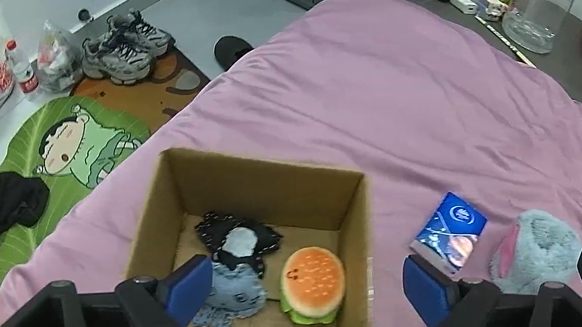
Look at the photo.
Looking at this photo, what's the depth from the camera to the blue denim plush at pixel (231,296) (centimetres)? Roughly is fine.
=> About 27 cm from the camera.
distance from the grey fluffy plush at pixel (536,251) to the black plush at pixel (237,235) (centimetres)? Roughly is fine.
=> It comes to 26 cm.
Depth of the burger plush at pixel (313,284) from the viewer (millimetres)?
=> The burger plush at pixel (313,284) sits about 270 mm away.
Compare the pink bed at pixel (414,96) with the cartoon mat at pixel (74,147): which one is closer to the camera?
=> The nearer one is the pink bed.
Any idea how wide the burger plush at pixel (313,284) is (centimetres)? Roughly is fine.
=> Just about 5 cm.
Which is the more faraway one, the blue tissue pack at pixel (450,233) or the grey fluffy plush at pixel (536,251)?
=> The blue tissue pack, it's more distant.
